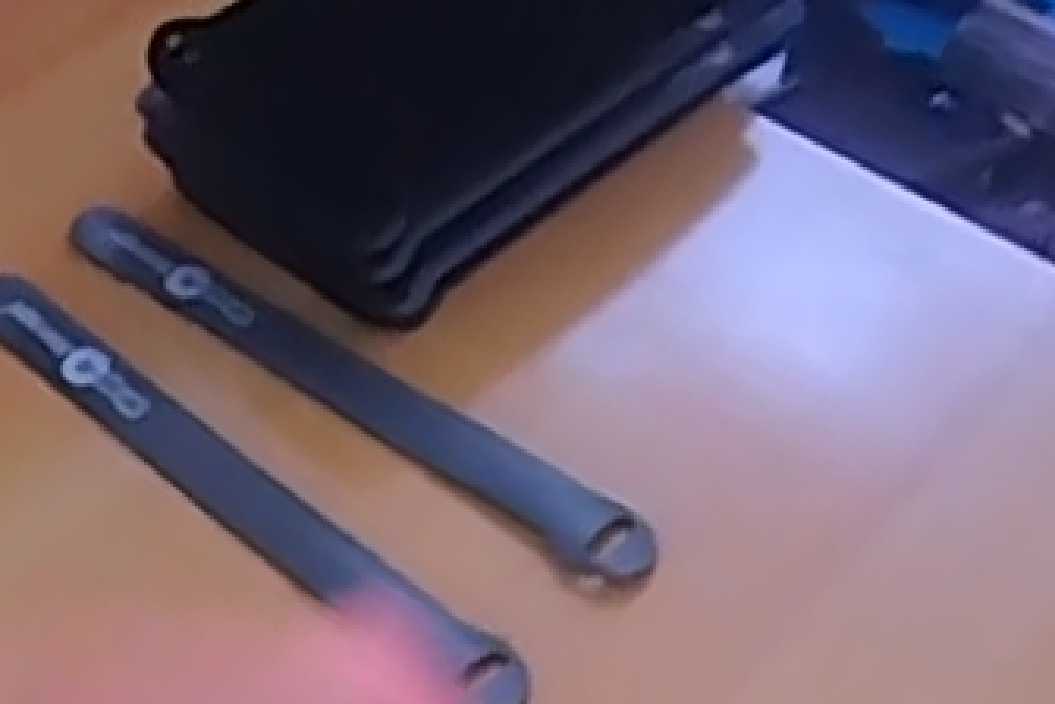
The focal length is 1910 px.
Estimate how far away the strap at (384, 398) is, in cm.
51.6
